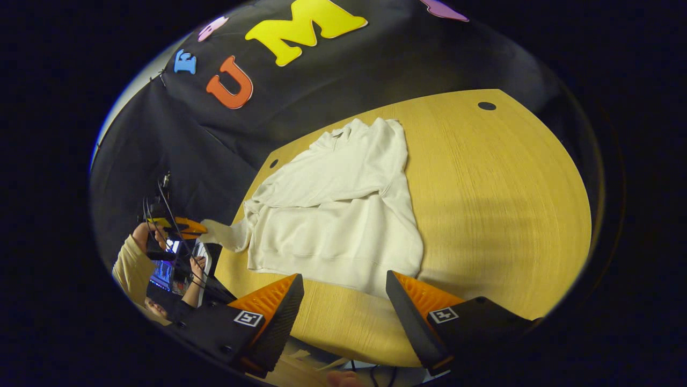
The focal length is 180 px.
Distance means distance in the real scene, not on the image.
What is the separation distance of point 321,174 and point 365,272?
315 mm

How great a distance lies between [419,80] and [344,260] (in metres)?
0.615

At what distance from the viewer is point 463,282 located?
6.24 inches

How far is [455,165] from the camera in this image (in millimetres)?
268

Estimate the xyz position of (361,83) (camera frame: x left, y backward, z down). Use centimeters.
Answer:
(-5.8, -46.1, -44.2)

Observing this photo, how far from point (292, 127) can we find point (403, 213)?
0.698 m

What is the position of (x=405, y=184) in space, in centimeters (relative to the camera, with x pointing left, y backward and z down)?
(-10.9, -29.3, -2.7)

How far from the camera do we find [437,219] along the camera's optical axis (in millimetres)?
237

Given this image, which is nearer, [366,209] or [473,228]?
[473,228]

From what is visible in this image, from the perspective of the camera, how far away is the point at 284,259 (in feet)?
1.121

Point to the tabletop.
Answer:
(498, 204)

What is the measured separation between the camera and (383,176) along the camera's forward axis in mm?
319

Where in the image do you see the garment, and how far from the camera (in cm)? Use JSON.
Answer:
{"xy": [338, 209], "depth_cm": 33.8}

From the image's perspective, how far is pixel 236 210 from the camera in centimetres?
105.8

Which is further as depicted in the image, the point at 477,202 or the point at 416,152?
the point at 416,152

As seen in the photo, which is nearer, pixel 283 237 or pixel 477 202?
pixel 477 202

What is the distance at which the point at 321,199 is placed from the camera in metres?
0.383

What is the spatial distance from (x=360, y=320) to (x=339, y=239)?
16.3 centimetres

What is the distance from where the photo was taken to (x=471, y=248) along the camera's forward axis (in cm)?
18.1
